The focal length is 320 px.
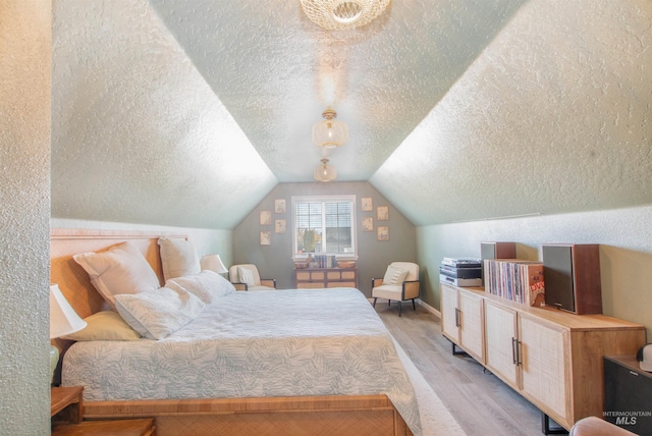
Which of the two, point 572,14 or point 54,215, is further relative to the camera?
point 54,215

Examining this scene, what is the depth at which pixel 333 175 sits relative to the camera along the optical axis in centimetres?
348

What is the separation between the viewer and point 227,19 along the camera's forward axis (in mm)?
1388

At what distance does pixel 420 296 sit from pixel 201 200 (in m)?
3.97

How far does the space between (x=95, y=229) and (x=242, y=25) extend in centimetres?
176

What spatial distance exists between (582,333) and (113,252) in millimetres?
2983

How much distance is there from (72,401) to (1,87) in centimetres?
153

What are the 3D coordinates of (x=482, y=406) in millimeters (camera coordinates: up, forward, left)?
(-1355, 2266, -1121)

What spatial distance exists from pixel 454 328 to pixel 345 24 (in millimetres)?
3011

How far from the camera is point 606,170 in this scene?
1.76 m

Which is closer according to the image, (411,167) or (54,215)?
(54,215)

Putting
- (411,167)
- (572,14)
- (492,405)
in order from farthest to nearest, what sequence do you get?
(411,167) > (492,405) > (572,14)

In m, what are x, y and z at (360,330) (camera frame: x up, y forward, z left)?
(-0.71, 1.98, -0.21)

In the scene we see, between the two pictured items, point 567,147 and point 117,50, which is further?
point 567,147

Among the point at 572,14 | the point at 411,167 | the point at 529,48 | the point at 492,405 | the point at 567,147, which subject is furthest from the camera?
the point at 411,167

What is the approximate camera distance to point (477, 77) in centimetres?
181

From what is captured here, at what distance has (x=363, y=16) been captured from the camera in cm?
122

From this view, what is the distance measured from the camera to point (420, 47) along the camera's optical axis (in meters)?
1.64

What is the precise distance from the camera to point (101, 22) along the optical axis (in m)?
1.19

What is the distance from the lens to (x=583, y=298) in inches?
81.4

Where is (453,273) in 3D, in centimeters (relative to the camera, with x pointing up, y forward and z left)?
(-58, 330, -134)

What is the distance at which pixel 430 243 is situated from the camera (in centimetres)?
517

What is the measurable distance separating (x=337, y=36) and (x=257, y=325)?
1810 mm
